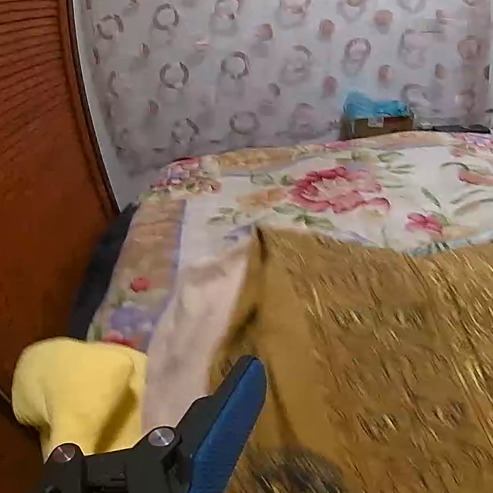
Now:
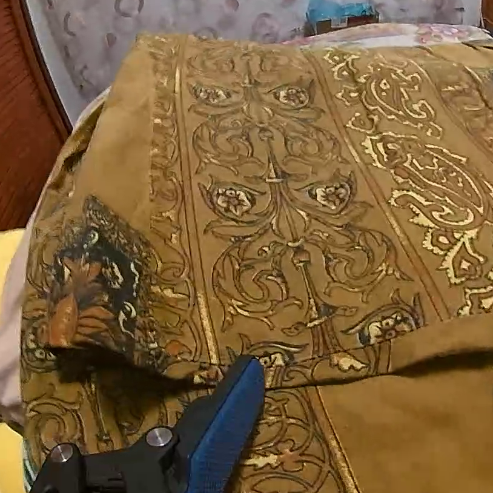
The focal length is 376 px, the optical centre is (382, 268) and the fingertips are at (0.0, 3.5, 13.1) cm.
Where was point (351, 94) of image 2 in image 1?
[454, 316]
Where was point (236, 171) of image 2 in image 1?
[381, 401]
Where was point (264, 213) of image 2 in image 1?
[407, 435]
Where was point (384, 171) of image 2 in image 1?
[483, 395]
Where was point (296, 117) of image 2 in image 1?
[415, 341]
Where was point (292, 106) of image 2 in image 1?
[411, 329]
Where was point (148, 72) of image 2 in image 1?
[292, 295]
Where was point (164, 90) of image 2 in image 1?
[312, 319]
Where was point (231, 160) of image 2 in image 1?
[375, 390]
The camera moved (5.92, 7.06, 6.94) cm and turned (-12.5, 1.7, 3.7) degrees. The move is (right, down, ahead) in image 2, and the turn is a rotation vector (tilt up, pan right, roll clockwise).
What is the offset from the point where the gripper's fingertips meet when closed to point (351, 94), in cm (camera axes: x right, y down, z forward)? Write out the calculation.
Same point in image 1: (454, 316)
Lens distortion: too large to triangulate
Depth ≈ 19.5 cm
Right of the camera ≈ -1.7 cm
Down from the camera ≈ -9.8 cm
From the fingertips = (right, down, depth) - fingertips = (-1.7, -9.8, 19.5) - (0.0, 3.5, 13.1) = (-1.7, -13.3, 6.4) cm
Between the fingers? no
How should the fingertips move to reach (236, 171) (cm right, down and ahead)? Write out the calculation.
Same point in image 1: (381, 401)
Lens distortion: too large to triangulate
Depth ≈ 14.7 cm
Right of the camera ≈ -6.2 cm
Down from the camera ≈ -4.1 cm
From the fingertips = (right, down, depth) - fingertips = (-6.2, -4.1, 14.7) - (0.0, 3.5, 13.1) = (-6.2, -7.6, 1.6) cm
Between the fingers? no
